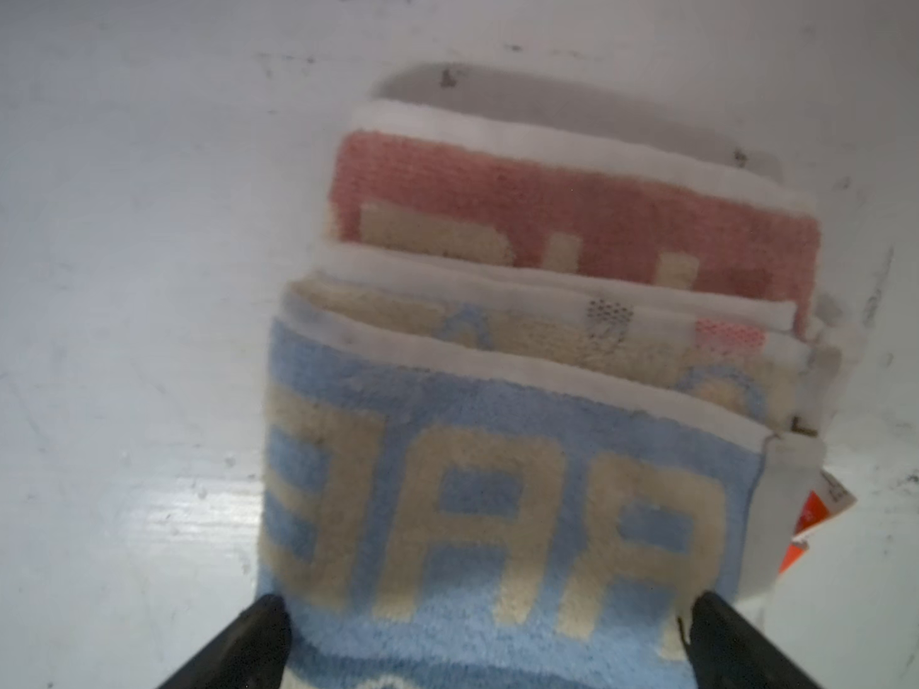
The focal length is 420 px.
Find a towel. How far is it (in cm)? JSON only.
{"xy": [449, 185], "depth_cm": 9.3}
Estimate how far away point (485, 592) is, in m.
0.093
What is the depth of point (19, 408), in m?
0.110
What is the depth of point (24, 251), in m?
0.101
